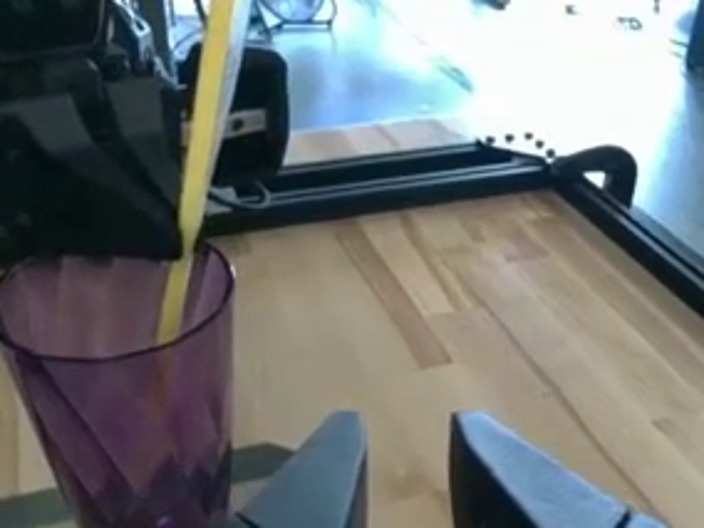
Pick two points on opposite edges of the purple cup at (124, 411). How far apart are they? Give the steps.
True size ≈ 7.5 cm
Edge pixels: (44, 446), (230, 366)
Size in the image = sqrt((230 - 44)^2 + (446 - 366)^2) = 202 px
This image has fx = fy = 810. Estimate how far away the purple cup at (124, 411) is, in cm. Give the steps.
Distance from the camera = focal length * true size / size in the image = 810 * 7.5 / 202 = 30.1 cm
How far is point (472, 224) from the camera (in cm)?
66.1
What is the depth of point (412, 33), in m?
3.83
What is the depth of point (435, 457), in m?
0.45
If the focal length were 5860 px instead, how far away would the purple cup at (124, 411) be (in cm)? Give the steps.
Distance from the camera = focal length * true size / size in the image = 5860 * 7.5 / 202 = 217.6 cm
